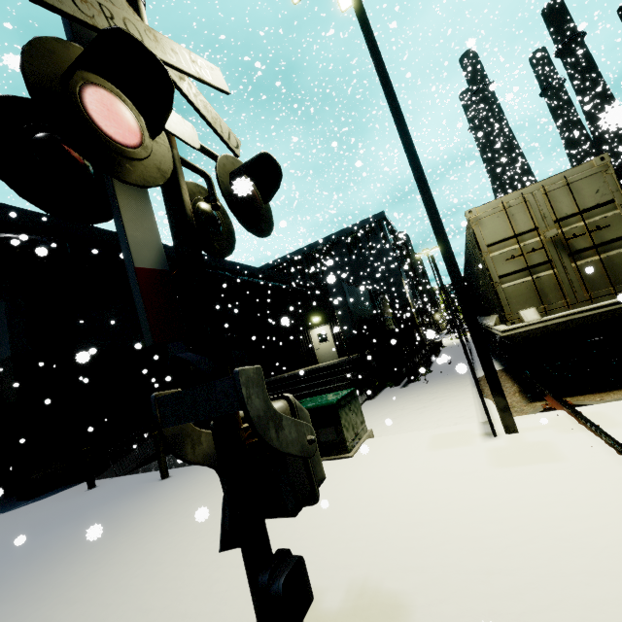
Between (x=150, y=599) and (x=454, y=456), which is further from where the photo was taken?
(x=454, y=456)

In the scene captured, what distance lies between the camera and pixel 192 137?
2436mm

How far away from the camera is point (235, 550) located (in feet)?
12.0

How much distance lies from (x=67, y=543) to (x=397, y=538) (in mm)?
5899

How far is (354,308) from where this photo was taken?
22234 mm

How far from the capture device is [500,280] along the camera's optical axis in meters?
6.64

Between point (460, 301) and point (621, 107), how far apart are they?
12.2 feet

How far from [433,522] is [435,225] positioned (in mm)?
4265

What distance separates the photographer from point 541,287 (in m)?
6.29

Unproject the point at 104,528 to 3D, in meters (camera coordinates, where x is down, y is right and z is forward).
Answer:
(3.96, -3.77, 5.67)

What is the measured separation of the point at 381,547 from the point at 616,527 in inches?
74.8

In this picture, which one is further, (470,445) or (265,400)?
(470,445)

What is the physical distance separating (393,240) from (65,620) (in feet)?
145

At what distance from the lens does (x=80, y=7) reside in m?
1.82

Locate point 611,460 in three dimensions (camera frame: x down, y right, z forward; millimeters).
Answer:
(1602, 3230, 3340)

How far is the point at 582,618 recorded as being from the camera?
1845 millimetres

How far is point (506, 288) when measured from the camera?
21.5 ft

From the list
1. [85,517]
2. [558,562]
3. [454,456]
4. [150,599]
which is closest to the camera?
[558,562]

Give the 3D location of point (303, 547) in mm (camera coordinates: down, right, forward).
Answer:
(2534, -78, 3330)

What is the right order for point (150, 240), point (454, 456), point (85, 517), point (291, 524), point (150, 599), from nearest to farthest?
point (150, 240) → point (150, 599) → point (291, 524) → point (454, 456) → point (85, 517)

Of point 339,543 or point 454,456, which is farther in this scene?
point 454,456

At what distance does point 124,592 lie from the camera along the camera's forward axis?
136 inches

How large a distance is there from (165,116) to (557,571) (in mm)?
3976
